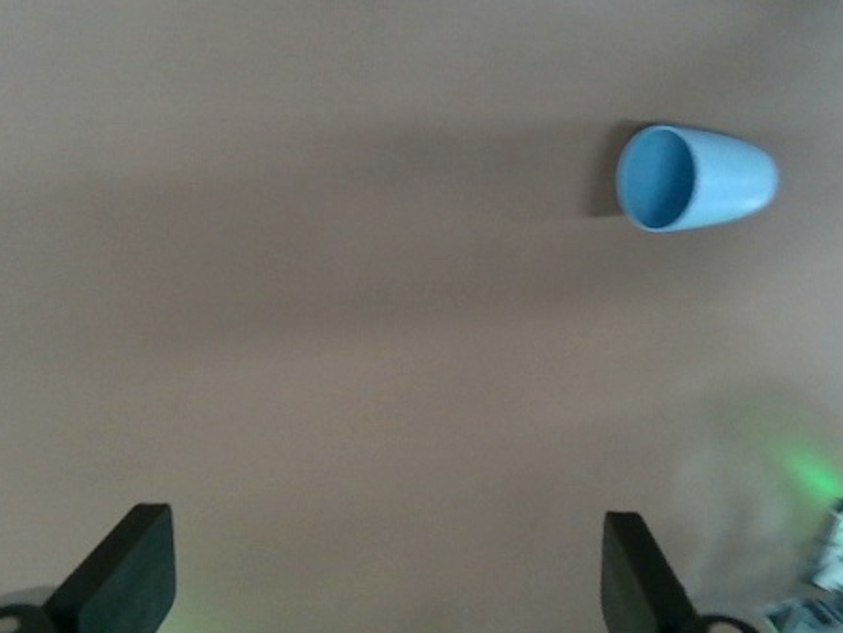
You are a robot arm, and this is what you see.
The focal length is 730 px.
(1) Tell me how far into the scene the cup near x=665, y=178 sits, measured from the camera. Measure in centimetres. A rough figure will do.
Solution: Roughly 57 centimetres.
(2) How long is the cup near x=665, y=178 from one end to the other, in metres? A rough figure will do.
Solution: close to 0.13 metres
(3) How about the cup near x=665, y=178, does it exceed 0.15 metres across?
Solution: no
